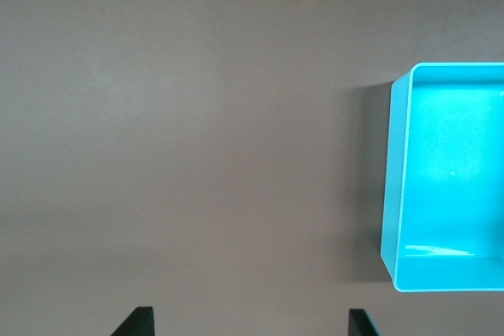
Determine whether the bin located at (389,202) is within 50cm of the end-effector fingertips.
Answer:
yep
